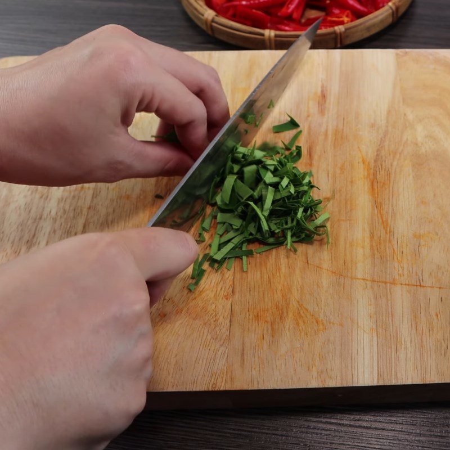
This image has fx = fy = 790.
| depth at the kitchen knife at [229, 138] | 52.6cm. |
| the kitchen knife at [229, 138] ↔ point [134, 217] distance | 8.7cm. |
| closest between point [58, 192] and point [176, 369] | Point [176, 369]. |
